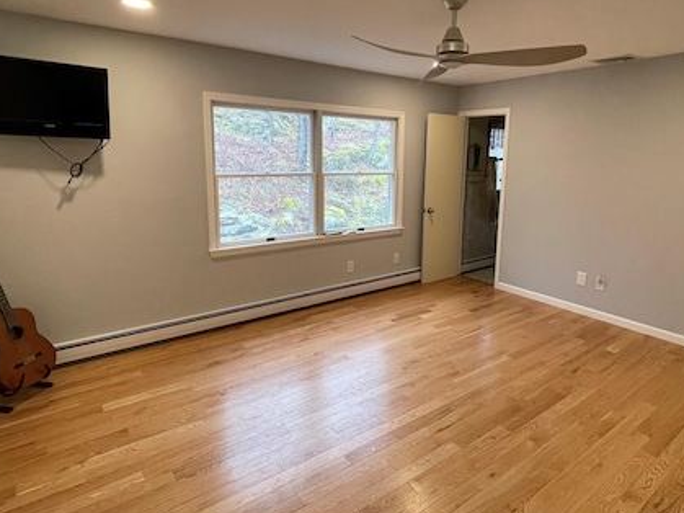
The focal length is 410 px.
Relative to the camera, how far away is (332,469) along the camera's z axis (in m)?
2.14

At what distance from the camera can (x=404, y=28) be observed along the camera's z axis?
2.65 metres

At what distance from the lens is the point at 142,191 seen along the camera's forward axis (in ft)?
10.6

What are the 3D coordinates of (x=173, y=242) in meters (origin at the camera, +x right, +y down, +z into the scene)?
(-1.35, -0.13, 3.45)

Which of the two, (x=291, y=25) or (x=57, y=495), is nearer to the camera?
(x=57, y=495)

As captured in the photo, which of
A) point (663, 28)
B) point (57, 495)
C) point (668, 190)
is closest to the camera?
point (57, 495)

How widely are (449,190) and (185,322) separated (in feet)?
10.9

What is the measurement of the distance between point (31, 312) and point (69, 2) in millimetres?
1992

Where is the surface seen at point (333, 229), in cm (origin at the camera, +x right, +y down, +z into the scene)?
(-7, -31, 435)

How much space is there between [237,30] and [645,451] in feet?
11.9

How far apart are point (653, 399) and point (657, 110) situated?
2340 mm

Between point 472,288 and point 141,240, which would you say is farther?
point 472,288

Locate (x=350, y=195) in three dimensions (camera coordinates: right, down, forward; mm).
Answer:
(108, -683, 4415)

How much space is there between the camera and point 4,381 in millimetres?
2630

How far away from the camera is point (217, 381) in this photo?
2.94m

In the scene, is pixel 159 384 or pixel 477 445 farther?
pixel 159 384

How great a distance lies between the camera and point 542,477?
6.77ft

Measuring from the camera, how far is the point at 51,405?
2.71 metres

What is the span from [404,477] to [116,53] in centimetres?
329

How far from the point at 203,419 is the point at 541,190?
148 inches

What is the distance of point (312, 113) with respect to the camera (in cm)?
390

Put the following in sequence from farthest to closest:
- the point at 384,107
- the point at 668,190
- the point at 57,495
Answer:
the point at 384,107 → the point at 668,190 → the point at 57,495

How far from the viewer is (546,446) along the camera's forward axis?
2.27m
